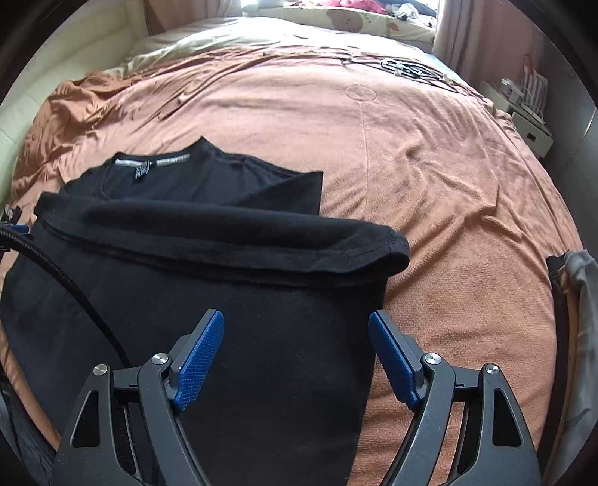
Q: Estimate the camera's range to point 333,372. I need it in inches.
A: About 5.8 inches.
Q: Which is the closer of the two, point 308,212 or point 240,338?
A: Point 240,338.
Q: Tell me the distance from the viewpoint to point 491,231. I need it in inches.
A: About 7.7 inches.
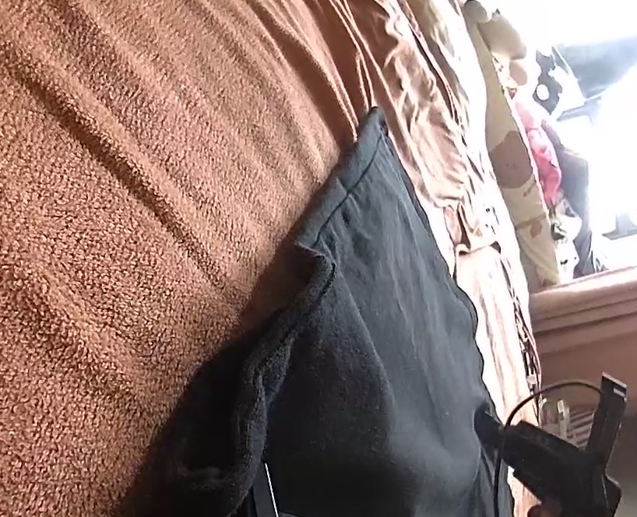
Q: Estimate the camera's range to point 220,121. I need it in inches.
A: About 6.7 inches.
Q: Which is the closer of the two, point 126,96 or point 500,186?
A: Point 126,96.
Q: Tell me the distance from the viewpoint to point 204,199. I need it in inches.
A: About 5.7 inches.
